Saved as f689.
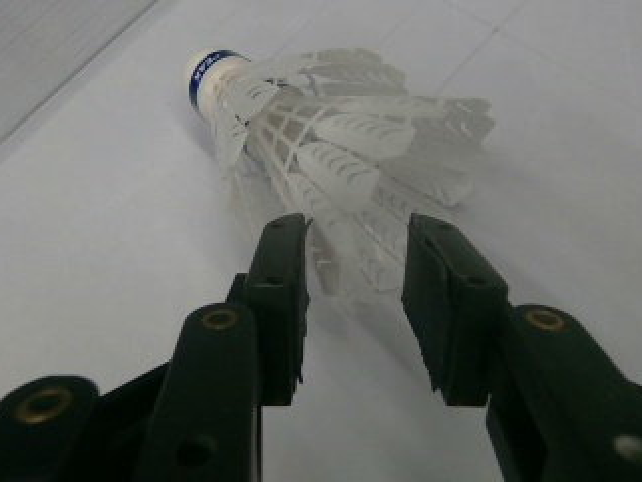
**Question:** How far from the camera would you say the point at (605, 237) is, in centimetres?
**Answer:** Its depth is about 13.2 centimetres.

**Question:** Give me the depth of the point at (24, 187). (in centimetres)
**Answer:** 17.1 centimetres, roughly.

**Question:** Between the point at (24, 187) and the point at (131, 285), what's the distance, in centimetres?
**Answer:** Somewhere around 6.6 centimetres.

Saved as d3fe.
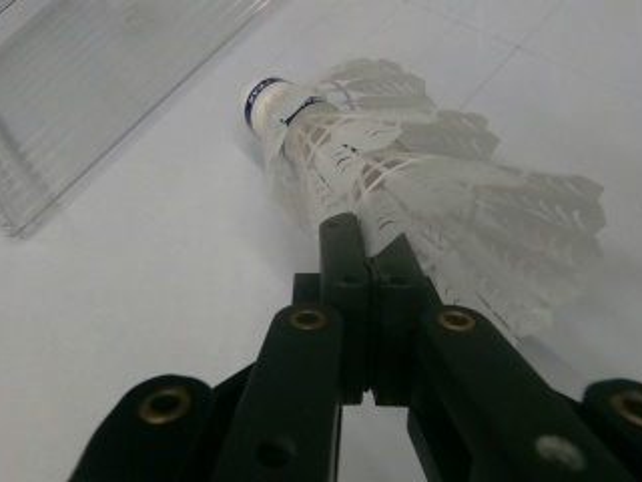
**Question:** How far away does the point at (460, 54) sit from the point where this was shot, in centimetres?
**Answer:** Somewhere near 18.2 centimetres.

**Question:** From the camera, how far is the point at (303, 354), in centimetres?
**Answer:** Looks like 6.5 centimetres.

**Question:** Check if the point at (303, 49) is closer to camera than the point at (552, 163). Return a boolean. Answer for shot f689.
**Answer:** False

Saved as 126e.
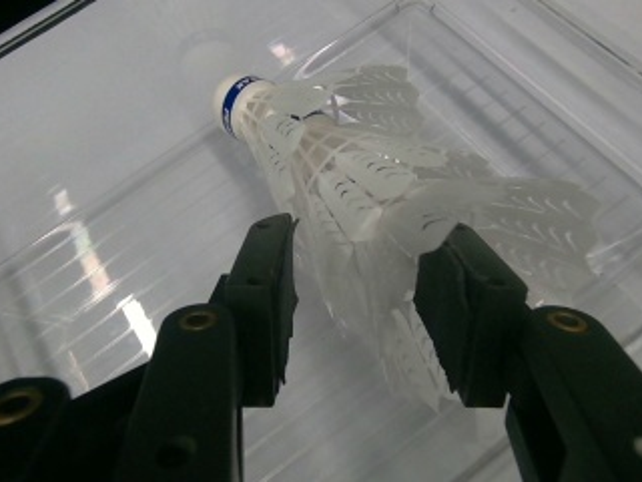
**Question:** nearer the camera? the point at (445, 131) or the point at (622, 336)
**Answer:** Closer: the point at (622, 336)

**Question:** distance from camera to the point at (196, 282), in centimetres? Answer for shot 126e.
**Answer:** 17.2 centimetres from the camera.

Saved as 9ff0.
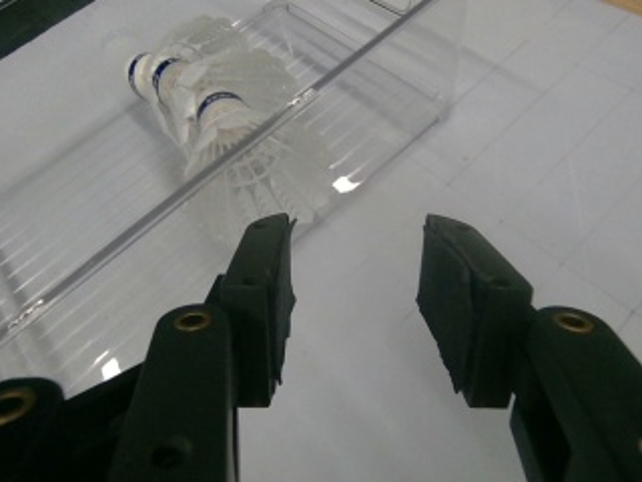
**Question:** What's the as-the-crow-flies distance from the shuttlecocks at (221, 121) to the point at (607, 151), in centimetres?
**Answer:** Estimated: 17.5 centimetres.

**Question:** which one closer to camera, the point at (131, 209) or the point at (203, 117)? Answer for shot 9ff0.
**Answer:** It's the point at (203, 117).

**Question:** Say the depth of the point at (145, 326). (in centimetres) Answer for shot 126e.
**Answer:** The depth is 16.9 centimetres.

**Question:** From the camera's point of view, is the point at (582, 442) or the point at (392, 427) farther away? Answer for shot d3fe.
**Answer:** The point at (392, 427).

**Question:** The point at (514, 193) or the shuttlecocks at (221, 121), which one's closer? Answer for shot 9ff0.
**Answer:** The shuttlecocks at (221, 121) sit closer.

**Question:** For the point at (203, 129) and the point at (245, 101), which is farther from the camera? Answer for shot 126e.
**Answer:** I'd go with the point at (203, 129).

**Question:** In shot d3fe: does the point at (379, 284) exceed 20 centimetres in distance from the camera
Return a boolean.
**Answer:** False

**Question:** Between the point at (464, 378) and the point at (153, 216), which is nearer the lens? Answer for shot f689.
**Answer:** The point at (464, 378) is the nearer one.

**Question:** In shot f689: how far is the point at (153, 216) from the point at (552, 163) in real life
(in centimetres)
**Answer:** They're about 13.8 centimetres apart.

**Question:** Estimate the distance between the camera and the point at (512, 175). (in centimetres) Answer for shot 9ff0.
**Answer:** I'd say 20.3 centimetres.

